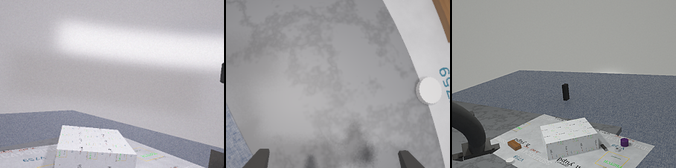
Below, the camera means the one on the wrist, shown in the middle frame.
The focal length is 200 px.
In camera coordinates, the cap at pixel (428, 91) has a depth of 24 cm.
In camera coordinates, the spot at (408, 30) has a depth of 27 cm.
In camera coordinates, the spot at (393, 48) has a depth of 27 cm.
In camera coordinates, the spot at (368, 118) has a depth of 25 cm.
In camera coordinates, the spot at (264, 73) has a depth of 25 cm.
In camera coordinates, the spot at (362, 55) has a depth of 26 cm.
